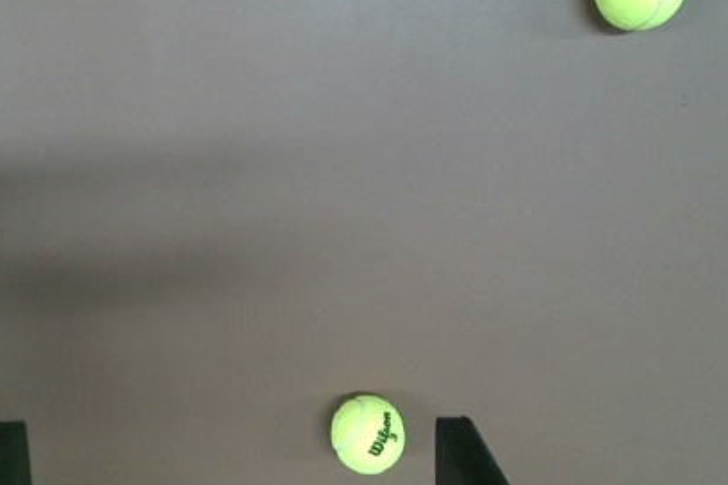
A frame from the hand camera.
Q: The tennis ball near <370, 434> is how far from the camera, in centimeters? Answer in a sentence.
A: Along the camera's viewing axis, the tennis ball near <370, 434> is 62.0 centimeters out.
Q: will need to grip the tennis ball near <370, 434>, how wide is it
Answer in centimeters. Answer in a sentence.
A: The span of the tennis ball near <370, 434> from edge to edge is 6.9 centimeters.
